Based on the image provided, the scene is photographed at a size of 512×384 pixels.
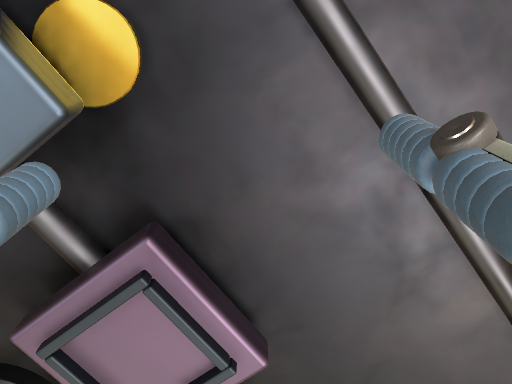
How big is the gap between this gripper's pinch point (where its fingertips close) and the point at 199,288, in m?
0.138

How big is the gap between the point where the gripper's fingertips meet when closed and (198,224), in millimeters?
158

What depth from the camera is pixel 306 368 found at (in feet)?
1.205

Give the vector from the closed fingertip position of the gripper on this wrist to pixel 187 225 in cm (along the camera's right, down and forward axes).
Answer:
(-4.1, 0.2, 15.5)

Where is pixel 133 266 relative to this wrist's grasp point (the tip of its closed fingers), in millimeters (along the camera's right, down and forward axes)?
(-69, 25, 119)

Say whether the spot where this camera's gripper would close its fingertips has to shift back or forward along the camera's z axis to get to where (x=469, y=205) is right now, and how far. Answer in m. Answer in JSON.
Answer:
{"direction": "back", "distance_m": 0.075}

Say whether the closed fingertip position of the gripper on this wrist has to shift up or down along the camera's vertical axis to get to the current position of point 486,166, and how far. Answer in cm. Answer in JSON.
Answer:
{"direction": "up", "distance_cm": 2.7}

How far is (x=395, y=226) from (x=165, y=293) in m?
0.167

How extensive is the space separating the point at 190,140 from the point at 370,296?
0.590ft

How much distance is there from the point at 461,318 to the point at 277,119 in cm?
21.6

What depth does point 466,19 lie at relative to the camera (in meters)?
0.273

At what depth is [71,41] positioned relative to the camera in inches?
10.61

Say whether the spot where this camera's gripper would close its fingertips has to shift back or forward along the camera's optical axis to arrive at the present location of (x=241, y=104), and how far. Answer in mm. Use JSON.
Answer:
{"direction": "forward", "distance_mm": 125}

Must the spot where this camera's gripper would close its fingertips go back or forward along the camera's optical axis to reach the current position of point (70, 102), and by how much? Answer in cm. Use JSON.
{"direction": "forward", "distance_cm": 8.5}

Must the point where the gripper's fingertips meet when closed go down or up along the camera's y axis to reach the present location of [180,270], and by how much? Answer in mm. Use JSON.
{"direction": "down", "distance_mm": 28}

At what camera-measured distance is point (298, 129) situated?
296 mm

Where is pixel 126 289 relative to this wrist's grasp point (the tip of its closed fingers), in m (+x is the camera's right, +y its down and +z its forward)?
(-0.072, 0.039, 0.113)

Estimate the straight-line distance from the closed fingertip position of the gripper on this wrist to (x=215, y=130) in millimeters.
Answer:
146

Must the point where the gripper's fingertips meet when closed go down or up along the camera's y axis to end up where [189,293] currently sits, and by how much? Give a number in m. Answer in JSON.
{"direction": "down", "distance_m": 0.044}

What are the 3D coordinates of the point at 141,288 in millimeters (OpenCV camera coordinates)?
(-71, 60, 278)
